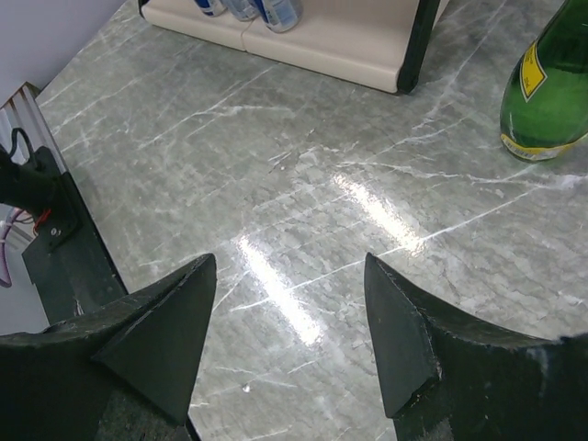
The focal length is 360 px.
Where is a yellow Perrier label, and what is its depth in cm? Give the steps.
Pixel: (534, 75)
Endpoints: (520, 75), (542, 68)
Size in pixels = √((542 − 520)² + (75 − 68)²) = 23 px
True size ≈ 1.5 cm
Depth = focal length × true size ÷ size in pixels = 360 × 1.5 ÷ 23 = 23.5 cm
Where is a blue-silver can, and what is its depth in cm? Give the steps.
Pixel: (280, 14)
Endpoints: (262, 16), (300, 16)
Size in pixels = 300 − 262 = 38 px
True size ≈ 4.8 cm
Depth = focal length × true size ÷ size in pixels = 360 × 4.8 ÷ 38 = 45.5 cm
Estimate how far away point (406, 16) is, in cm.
39.8
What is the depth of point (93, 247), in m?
0.51
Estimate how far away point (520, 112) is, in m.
0.28
